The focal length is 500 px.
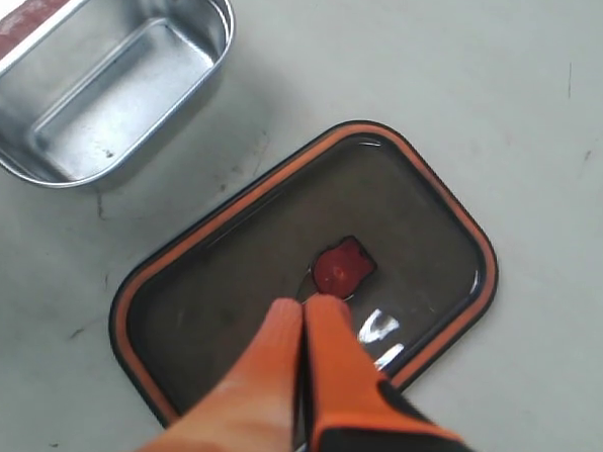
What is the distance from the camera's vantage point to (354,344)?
9.4 cm

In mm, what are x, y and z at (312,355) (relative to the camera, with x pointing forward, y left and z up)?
(97, -2, -25)

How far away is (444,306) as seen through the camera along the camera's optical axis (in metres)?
0.321

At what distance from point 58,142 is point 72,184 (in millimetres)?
82

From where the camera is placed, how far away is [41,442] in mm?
284

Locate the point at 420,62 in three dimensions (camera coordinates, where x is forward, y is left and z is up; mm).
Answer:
(355, -86, 118)

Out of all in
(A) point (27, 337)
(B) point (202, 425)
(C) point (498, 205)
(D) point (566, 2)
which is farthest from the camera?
(D) point (566, 2)

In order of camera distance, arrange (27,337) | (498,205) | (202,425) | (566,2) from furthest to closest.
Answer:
(566,2) > (498,205) > (27,337) > (202,425)

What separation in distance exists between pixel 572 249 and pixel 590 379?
0.276ft

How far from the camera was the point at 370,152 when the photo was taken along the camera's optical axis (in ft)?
1.100

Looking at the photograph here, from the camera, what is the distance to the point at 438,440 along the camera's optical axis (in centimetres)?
6.6

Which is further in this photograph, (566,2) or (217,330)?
(566,2)

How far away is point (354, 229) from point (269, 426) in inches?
10.27

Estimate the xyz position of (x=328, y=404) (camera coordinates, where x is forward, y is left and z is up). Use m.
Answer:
(0.075, -0.004, -0.026)

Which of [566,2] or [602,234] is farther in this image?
[566,2]

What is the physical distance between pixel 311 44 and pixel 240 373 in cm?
30.6

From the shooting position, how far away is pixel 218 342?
302 millimetres

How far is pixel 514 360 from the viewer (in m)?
0.322

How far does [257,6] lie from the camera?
1.146 ft

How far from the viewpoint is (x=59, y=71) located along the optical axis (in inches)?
11.86

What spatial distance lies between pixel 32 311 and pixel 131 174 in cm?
9.7

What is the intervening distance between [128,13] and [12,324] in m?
0.201

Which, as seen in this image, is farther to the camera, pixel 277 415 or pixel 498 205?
pixel 498 205
